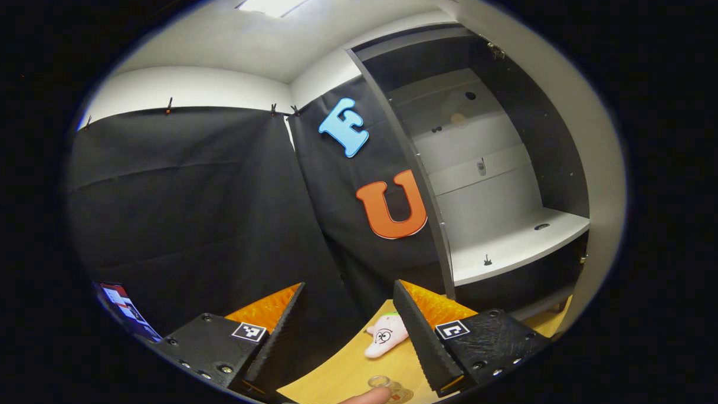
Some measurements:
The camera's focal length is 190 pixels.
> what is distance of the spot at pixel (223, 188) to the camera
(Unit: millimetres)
I'd say 620 millimetres.
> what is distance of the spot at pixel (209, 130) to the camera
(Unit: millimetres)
I'd say 599 millimetres.
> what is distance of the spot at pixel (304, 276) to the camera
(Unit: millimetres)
I'd say 756 millimetres.
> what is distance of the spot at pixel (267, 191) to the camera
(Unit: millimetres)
I'd say 775 millimetres.
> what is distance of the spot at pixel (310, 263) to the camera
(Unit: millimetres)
I'd say 803 millimetres.
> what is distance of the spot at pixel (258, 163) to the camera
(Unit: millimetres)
I'd say 780 millimetres.
